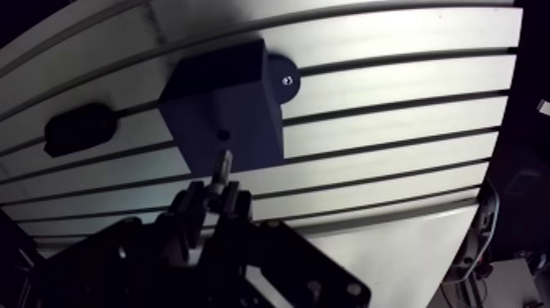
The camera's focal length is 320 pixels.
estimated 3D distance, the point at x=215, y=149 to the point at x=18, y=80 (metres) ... 0.251
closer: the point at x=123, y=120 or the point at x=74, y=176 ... point at x=123, y=120
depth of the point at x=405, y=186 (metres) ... 0.358
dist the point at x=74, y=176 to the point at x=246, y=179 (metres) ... 0.233
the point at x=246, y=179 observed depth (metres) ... 0.352
